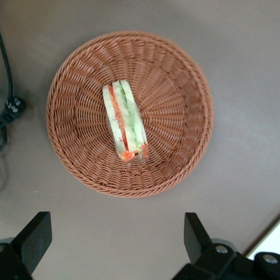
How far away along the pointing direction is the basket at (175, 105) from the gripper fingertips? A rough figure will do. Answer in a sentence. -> To be level with the basket at (175, 105), the gripper must still advance 28 cm.
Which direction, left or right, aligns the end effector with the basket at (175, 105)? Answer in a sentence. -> Relative to the end effector, the basket at (175, 105) falls on the right.
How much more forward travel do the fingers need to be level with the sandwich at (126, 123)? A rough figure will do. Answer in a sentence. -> Projected onto the approach axis, the distance from the fingertips to the sandwich at (126, 123) comes to 20 cm.
